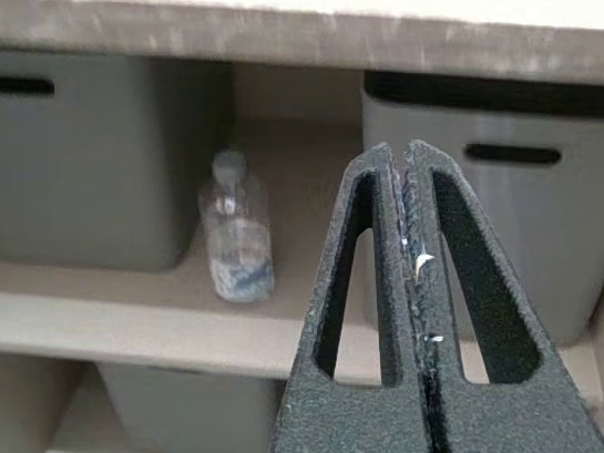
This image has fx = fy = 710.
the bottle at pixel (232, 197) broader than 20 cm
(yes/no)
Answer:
no
